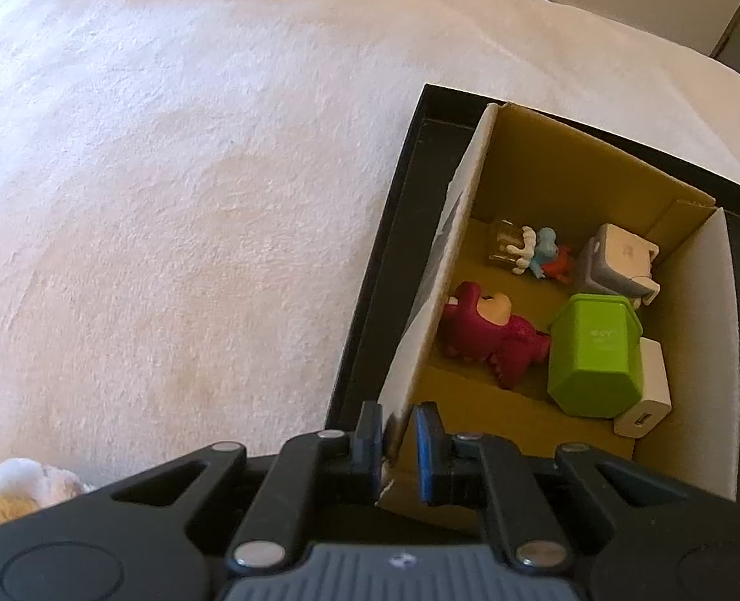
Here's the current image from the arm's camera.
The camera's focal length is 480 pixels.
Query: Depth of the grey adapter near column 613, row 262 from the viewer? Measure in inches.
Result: 9.6 in
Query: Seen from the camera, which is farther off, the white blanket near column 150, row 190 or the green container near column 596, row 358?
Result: the white blanket
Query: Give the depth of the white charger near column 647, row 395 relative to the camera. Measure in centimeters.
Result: 21.1 cm
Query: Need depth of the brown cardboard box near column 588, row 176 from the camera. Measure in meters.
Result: 0.242 m
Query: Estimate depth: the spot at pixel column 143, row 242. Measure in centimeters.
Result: 28.8 cm
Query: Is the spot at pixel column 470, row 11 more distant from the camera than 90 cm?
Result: no
